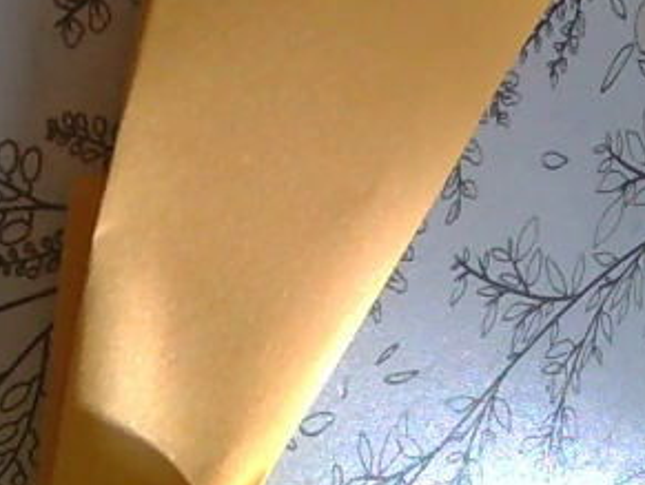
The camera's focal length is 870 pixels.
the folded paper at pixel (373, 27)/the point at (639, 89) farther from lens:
point at (639, 89)
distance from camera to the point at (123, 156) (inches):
3.0
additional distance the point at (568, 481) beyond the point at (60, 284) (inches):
2.6
